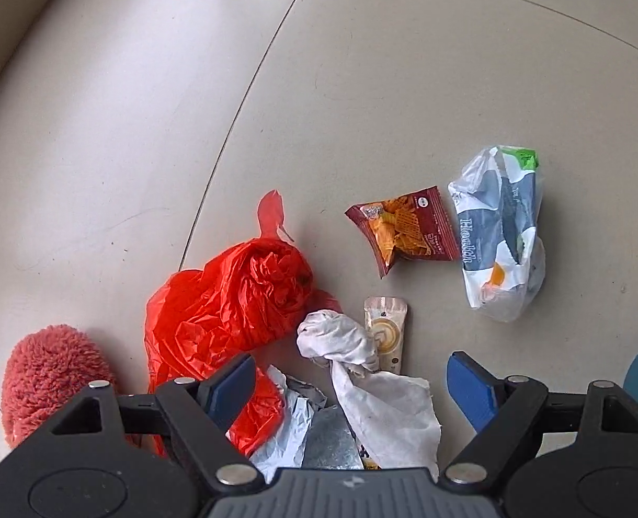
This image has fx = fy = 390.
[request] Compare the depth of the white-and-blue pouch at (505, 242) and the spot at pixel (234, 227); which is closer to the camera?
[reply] The white-and-blue pouch at (505, 242)
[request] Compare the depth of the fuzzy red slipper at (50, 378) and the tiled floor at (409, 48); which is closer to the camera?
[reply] The fuzzy red slipper
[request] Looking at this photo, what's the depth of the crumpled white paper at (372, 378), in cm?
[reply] 23.1 centimetres
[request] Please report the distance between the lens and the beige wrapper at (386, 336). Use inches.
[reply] 10.0 inches
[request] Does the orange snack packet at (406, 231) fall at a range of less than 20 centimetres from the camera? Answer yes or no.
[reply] No
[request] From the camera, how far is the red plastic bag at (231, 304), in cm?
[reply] 23.1 centimetres
